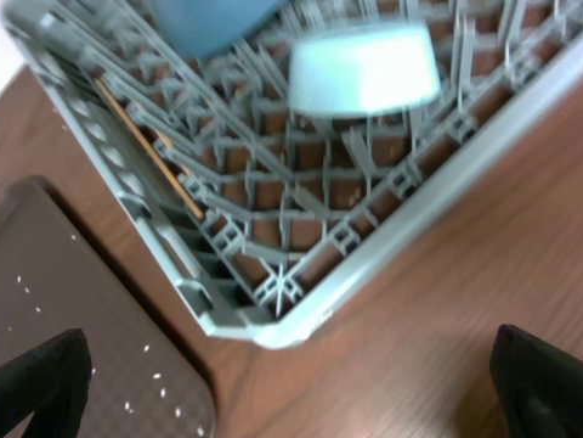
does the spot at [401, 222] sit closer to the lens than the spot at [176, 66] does Yes
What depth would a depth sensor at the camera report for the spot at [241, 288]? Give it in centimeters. 35.5
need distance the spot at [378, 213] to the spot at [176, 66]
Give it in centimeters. 25.2
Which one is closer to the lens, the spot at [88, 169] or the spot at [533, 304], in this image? spot at [533, 304]
